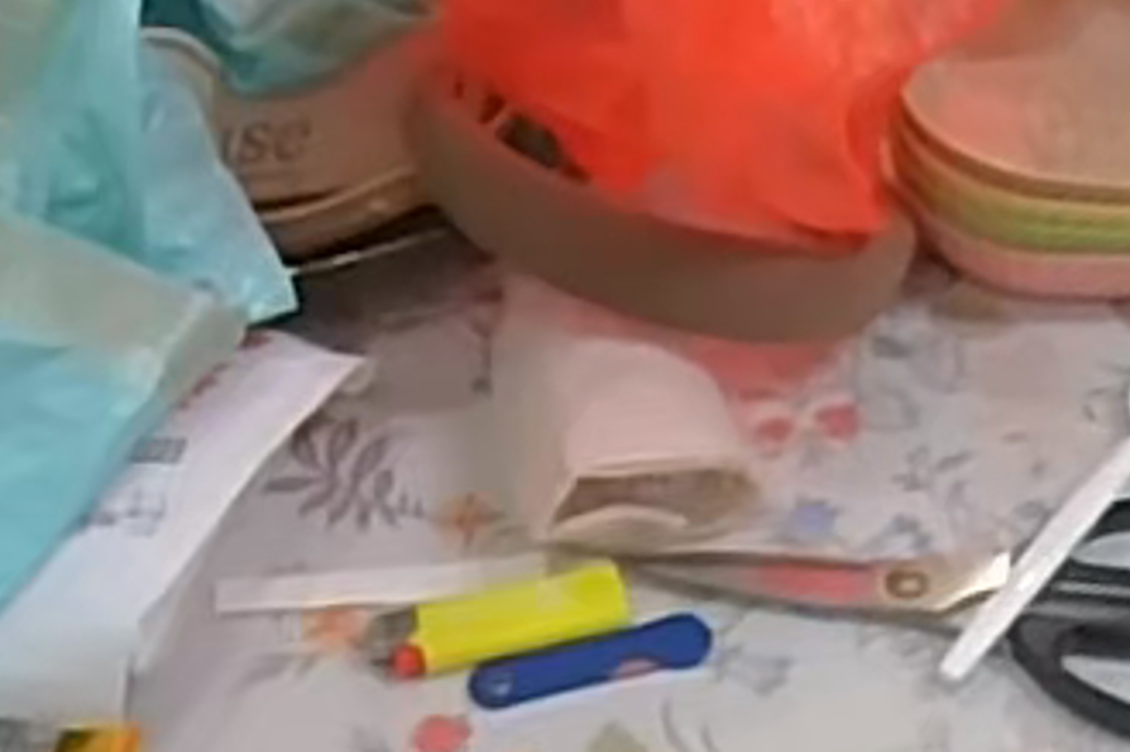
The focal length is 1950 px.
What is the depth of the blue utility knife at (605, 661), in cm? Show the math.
Opposite edges: (467, 687), (713, 634)
Physical span across the view ≈ 6.5 cm
Span in pixels = sqrt((713 - 467)^2 + (687 - 634)^2) = 252 px
Depth = focal length * physical span / span in pixels = 1950 * 6.5 / 252 = 50.3 cm
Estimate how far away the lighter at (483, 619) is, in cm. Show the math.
Opposite edges: (368, 654), (629, 588)
Physical span across the view ≈ 7.1 cm
Span in pixels = sqrt((629 - 368)^2 + (654 - 588)^2) = 269 px
Depth = focal length * physical span / span in pixels = 1950 * 7.1 / 269 = 51.5 cm
